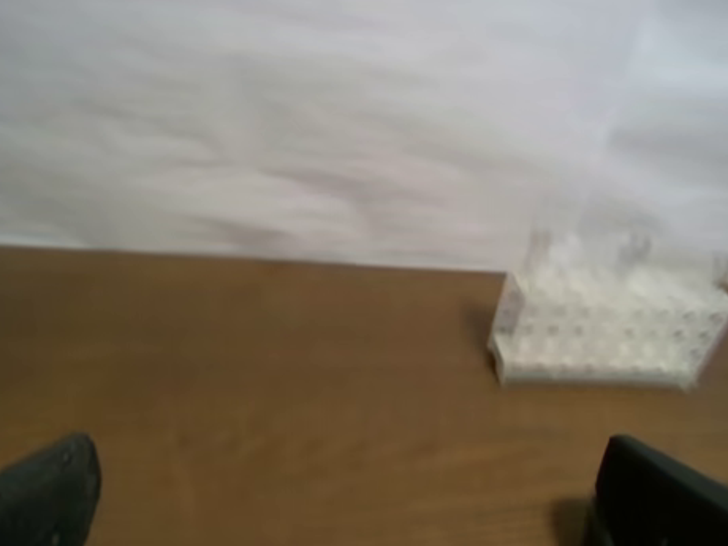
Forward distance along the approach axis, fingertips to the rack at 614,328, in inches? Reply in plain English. The approach depth from the fingertips to the rack at 614,328 is about 11.9 inches.
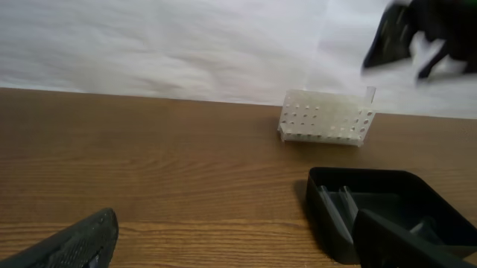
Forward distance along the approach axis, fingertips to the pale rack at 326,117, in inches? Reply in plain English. The approach depth from the fingertips to the pale rack at 326,117 is about 15.1 inches.
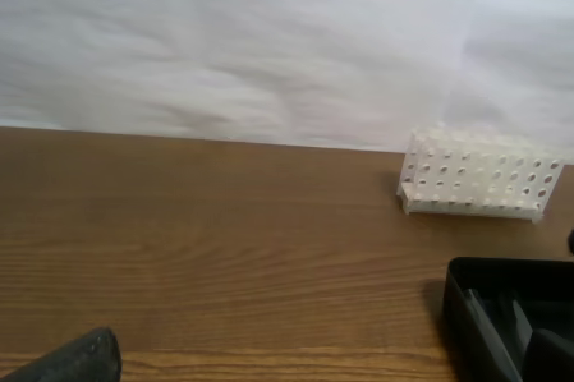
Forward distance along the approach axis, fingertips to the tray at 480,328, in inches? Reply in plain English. The approach depth from the fingertips to the tray at 480,328 is about 6.2 inches.
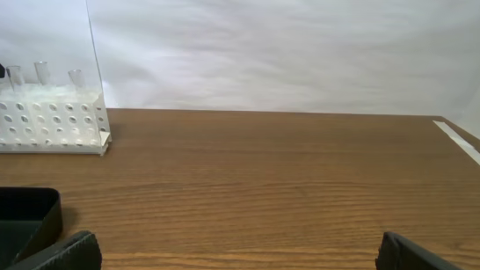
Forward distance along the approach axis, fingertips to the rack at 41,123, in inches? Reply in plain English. The approach depth from the fingertips to the rack at 41,123 is about 11.6 inches.
